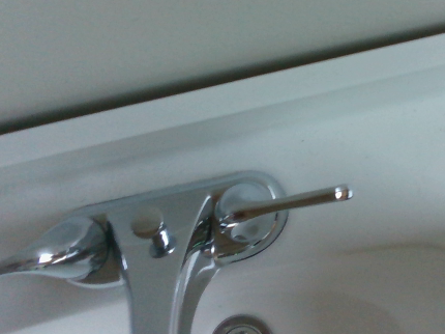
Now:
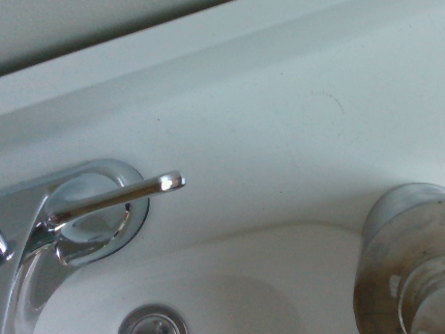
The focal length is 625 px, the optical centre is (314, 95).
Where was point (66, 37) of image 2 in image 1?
[250, 63]
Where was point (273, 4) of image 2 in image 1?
[432, 50]
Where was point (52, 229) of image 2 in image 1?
[226, 226]
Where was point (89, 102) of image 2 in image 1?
[252, 120]
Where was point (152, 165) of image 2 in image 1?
[294, 180]
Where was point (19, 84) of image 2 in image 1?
[209, 99]
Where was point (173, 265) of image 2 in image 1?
[305, 272]
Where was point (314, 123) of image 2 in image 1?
[439, 158]
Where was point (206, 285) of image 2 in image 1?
[333, 294]
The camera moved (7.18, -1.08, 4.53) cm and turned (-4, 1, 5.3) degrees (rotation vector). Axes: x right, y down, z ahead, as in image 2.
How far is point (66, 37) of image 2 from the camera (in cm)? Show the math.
In image 1: (250, 63)
Lens distortion: small
With the camera's turn undone = (250, 63) rotated by (4, -1, -5.3) degrees = (234, 26)
Disparity in x = 234 - 66 = 168 px
Pixels from centre = 234 - 314 = -80 px
Depth = (focal length * move right - pixels from centre * move ahead) / disparity = (625 * 7.18 - (-80) * 4.53) / 168 = (4487.5 - (-362.4)) / 168 = 4849.9 / 168 = 28.9 cm
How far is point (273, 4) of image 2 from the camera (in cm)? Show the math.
In image 1: (432, 50)
Lens distortion: small
With the camera's turn undone = (432, 50) rotated by (4, -1, -5.3) degrees = (415, -4)
Disparity in x = 415 - 273 = 142 px
Pixels from centre = 415 - 314 = 101 px
Depth = (focal length * move right - pixels from centre * move ahead) / disparity = (625 * 7.18 - 101 * 4.53) / 142 = (4487.5 - 457.53) / 142 = 4029.97 / 142 = 28.4 cm
